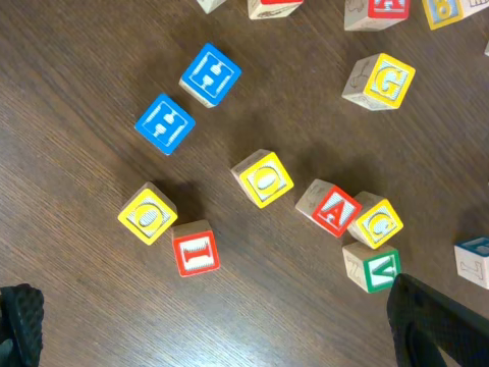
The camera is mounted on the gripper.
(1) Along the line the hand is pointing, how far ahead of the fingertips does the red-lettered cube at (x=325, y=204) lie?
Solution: 14.1cm
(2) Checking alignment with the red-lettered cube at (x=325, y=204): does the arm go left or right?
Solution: right
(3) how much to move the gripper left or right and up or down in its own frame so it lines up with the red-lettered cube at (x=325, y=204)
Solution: 8.9cm to the right, 4.8cm down
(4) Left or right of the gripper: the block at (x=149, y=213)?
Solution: left
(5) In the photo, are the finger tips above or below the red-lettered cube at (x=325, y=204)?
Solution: below
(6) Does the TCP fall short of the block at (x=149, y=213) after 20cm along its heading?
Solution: no
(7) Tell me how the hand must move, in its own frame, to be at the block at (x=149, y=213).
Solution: 3.8cm to the left, 4.7cm down, 12.6cm forward
